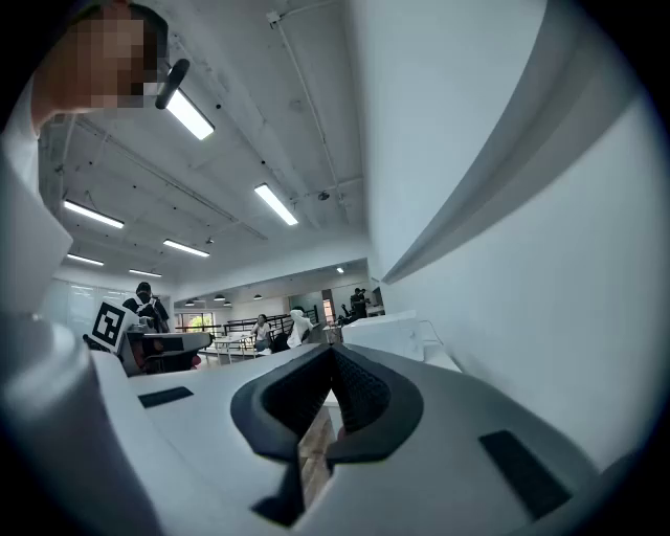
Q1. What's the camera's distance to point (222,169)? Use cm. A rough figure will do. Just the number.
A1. 198

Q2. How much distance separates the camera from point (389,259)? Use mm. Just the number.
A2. 1967

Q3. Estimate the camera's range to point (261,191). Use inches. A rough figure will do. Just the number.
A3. 77

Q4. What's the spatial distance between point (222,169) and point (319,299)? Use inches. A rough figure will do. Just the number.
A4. 181

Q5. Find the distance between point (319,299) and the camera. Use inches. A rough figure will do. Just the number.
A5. 215

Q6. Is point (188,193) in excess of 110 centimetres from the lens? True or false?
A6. true

